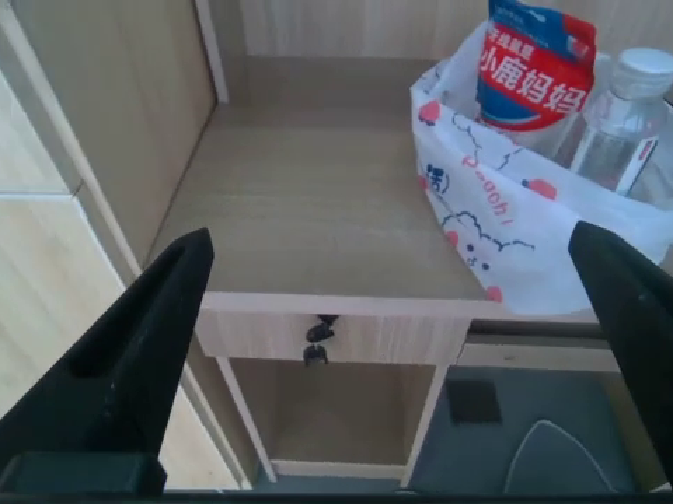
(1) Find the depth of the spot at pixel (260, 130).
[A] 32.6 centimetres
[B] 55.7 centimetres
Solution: [B]
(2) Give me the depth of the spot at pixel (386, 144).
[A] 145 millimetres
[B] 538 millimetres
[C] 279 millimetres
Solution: [B]
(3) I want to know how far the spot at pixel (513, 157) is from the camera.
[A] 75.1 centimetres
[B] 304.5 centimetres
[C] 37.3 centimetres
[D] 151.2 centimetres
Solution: [C]
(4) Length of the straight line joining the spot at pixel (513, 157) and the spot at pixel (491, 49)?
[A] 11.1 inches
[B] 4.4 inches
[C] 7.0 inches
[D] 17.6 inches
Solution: [C]
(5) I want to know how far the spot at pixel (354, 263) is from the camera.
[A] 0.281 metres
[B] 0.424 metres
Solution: [B]
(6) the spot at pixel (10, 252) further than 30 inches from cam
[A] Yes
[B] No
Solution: [B]
